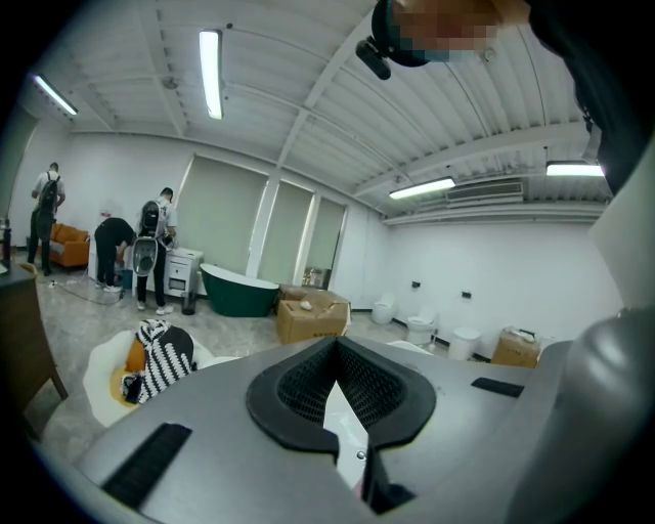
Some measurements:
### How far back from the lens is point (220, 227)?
2.33 m

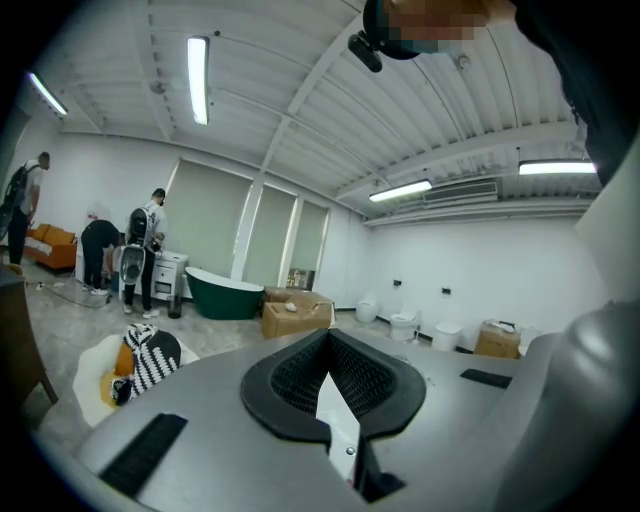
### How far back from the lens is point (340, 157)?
2.14 m

